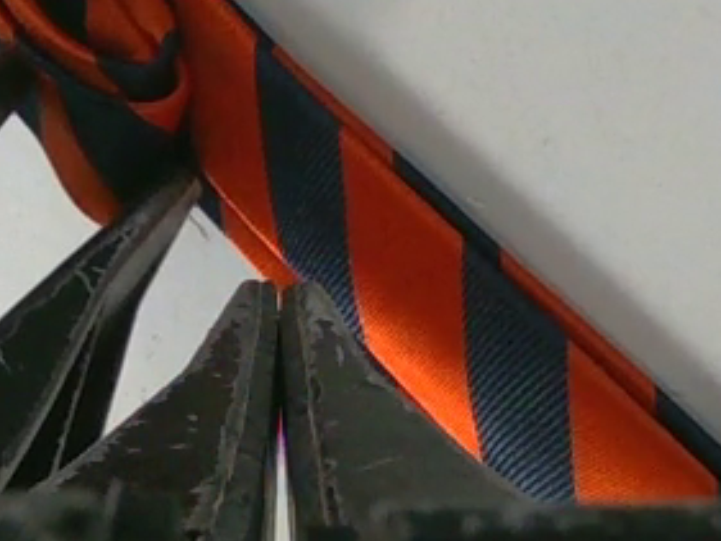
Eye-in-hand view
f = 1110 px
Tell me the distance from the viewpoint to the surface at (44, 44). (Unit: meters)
roughly 0.207 m
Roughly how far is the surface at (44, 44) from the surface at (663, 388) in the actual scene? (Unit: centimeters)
roughly 12.9 cm
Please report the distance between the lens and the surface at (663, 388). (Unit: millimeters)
roughly 192 mm
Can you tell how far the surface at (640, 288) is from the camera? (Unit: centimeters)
roughly 18.9 cm
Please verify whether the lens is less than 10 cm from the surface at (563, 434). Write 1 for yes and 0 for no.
0
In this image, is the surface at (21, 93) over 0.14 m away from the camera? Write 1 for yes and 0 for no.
1
